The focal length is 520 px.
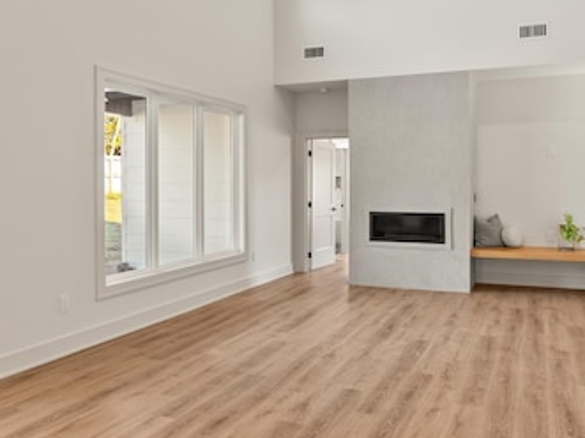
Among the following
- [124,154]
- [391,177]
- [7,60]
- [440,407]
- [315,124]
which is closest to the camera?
[440,407]

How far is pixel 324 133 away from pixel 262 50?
4.97 feet

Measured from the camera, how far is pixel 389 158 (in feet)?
21.2

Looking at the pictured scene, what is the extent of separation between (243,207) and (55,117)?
9.36 ft

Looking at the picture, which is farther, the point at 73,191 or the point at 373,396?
the point at 73,191

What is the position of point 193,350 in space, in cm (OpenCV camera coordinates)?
(-74, 100, 420)

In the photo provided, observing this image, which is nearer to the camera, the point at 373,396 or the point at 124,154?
the point at 373,396

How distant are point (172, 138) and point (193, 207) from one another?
780mm

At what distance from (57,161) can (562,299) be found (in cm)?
527

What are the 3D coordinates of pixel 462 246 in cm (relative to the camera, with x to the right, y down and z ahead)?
(205, 32, 613)

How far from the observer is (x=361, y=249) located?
6.71 metres

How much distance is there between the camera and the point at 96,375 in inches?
147

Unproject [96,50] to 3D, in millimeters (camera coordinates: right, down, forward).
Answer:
(-1575, -1384, 4359)

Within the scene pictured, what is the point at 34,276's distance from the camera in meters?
3.97

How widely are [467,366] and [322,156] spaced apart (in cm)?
512

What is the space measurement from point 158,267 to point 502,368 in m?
3.24

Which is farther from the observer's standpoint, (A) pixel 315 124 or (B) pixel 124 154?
(A) pixel 315 124

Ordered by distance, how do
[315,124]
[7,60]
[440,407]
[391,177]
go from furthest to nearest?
1. [315,124]
2. [391,177]
3. [7,60]
4. [440,407]

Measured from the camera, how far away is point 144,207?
5.14 metres

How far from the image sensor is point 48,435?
9.43 feet

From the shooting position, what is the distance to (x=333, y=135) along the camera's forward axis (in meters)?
7.57

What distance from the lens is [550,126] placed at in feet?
20.4

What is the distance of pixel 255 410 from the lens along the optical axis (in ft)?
10.1
